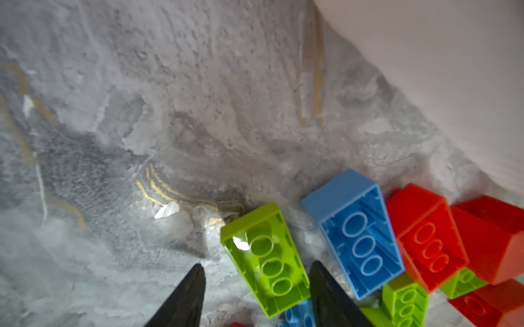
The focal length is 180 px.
### Suppose an object were set at the exact midpoint of the blue brick @ (354,235) and the lime brick @ (266,255). Would it show up right of the blue brick @ (354,235) in the image?
no

### When the gripper slides sideways to push the blue brick @ (354,235), which side of the gripper trails, right or left, from the camera's view?
left

